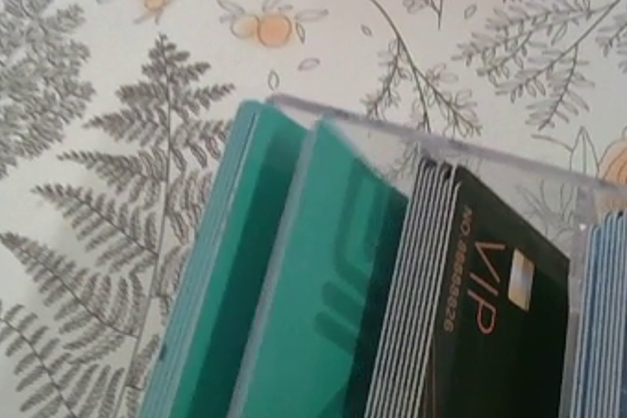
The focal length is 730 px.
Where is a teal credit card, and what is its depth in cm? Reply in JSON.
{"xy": [195, 374], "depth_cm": 11.9}
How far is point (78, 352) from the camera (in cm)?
19.6
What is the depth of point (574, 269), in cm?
14.2
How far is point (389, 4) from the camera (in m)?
0.24
